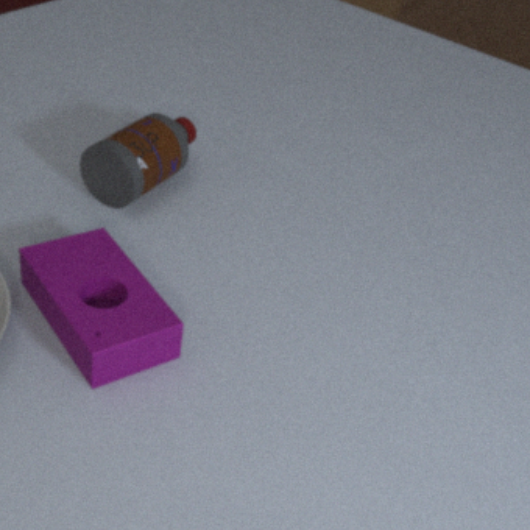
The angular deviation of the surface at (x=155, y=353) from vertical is 0°.
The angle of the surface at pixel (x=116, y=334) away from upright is 90°.
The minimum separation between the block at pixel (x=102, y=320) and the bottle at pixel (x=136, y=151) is 0.072 m.
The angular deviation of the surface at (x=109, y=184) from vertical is 0°.
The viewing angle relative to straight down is 53°.
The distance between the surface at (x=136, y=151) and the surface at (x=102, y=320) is 0.213 m.
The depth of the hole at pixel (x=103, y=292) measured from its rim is 0.025 m.
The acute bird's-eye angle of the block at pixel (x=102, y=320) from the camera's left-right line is 55°.
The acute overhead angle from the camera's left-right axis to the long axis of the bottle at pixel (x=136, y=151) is 60°.
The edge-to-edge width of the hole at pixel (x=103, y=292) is 0.037 m.
